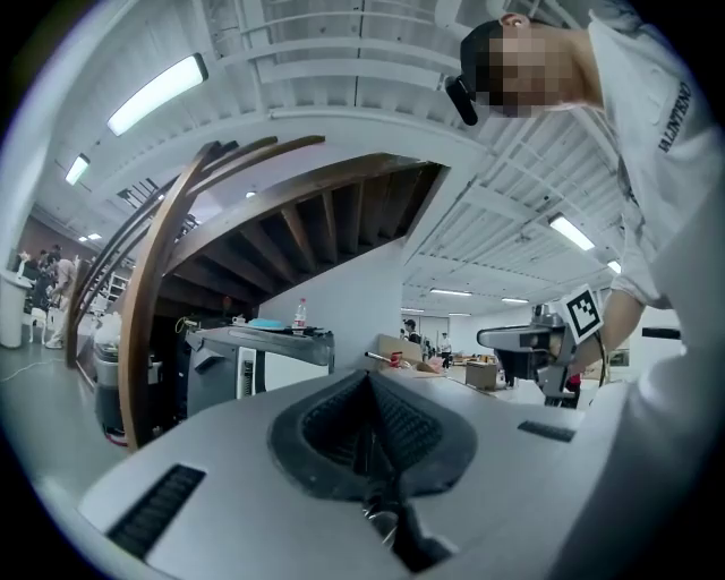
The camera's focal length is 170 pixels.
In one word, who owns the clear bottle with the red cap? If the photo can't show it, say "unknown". Unknown
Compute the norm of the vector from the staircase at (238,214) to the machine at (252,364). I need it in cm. 81
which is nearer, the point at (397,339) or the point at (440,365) point at (397,339)
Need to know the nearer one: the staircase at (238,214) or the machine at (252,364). machine
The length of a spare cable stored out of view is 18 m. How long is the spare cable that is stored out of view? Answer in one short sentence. The spare cable is 18 m long.
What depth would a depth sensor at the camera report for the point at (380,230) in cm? 207
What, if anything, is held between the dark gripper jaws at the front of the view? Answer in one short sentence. The gripper doesn't appear to be holding anything.
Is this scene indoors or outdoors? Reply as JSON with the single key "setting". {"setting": "indoors"}
